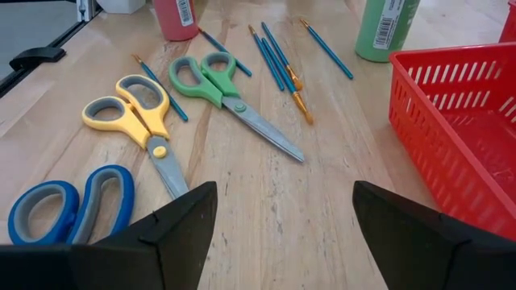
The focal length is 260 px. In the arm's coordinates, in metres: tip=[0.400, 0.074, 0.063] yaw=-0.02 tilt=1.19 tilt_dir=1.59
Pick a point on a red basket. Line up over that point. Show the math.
Red basket: at (459, 121)
Going straight down, the gripper lands at: (285, 258)
Error right in the picture ~ 0.155 m
Error up in the picture ~ 0.110 m
Picture right, in the arm's axes = (cos(yaw), sin(yaw)) = (cos(-0.02), sin(-0.02)) = (1.000, -0.020)
Picture up, in the arm's axes = (-sin(yaw), cos(yaw)) = (0.020, 1.000)
Move = error right * picture right + error up * picture up = 0.155 * (1.000, -0.020) + 0.110 * (0.020, 1.000) = (0.157, 0.107) m
New position = tip + move = (0.400, 0.074) + (0.157, 0.107) = (0.557, 0.181) m
Length of the move = sqrt(0.157**2 + 0.107**2) = 0.190 m
Lined up before moving (within 0.02 m)? 0.190 >= 0.02, so no
